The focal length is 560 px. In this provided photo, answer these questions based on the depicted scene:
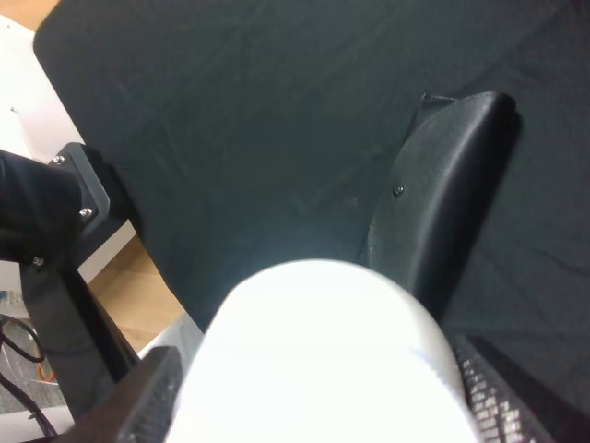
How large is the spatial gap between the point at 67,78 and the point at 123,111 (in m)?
0.095

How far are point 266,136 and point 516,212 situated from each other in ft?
0.709

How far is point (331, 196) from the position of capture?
460 mm

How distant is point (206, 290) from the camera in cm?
49.6

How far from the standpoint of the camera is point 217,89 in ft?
1.730

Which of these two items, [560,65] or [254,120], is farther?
[254,120]

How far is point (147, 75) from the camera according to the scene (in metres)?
0.567

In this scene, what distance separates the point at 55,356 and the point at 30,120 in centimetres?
102.0

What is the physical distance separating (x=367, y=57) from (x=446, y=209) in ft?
0.515

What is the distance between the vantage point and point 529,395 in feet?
0.347

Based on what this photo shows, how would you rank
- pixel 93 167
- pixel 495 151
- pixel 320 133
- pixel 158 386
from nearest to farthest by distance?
pixel 158 386, pixel 495 151, pixel 320 133, pixel 93 167

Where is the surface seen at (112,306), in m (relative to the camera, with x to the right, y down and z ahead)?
(-0.467, 0.213, 1.427)

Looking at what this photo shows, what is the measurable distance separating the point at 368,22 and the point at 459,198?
17.9cm

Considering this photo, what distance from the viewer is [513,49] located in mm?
421

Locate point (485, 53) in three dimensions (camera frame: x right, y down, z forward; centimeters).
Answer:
(14.2, -12.7, 42.8)

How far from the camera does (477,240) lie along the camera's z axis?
1.351ft

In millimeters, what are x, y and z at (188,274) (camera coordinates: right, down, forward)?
(-98, 47, 506)

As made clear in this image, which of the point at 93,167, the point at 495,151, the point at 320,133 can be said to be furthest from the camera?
the point at 93,167

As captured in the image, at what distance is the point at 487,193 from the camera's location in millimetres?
411

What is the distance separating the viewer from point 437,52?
44.3 cm

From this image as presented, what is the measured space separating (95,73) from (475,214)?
41.9 centimetres

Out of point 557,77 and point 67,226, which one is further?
point 67,226

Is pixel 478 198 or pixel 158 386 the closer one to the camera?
pixel 158 386
